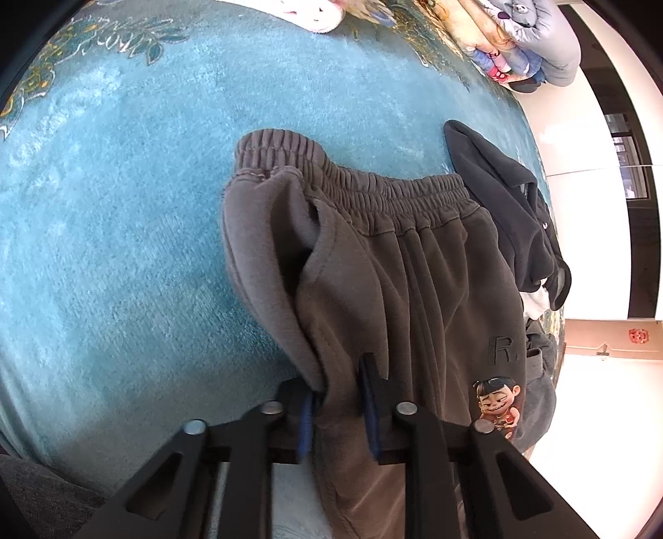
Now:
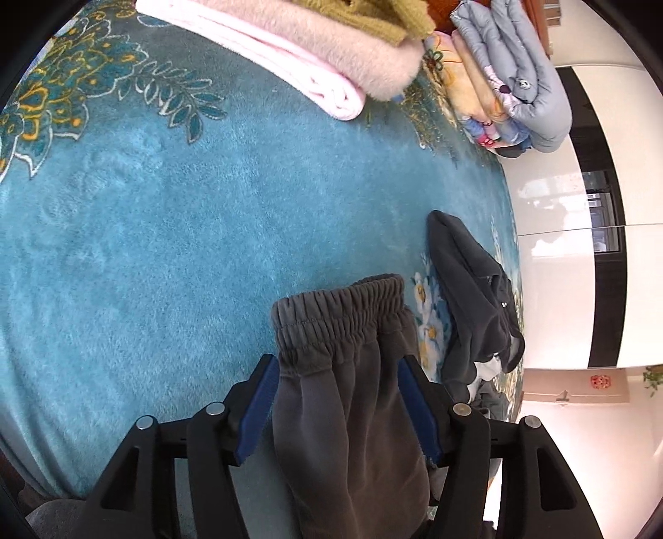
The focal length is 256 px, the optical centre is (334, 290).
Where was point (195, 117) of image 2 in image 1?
[155, 45]
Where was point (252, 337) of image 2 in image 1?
[219, 238]
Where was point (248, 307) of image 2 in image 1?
[214, 202]
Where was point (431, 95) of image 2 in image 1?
[428, 26]
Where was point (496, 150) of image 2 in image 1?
[510, 85]
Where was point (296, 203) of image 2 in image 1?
[272, 97]
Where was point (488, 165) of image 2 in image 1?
[504, 99]
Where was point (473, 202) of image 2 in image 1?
[493, 128]
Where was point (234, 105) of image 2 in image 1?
[197, 30]
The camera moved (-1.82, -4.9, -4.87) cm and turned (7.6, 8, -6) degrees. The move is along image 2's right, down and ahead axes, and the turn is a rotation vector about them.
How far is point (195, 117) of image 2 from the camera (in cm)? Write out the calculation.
Same point in image 1: (155, 45)
Lens distortion: too large to triangulate
Depth ~ 13.1 cm
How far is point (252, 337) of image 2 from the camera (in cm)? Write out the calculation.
Same point in image 1: (219, 238)
Lens distortion: too large to triangulate
Depth ~ 16.2 cm
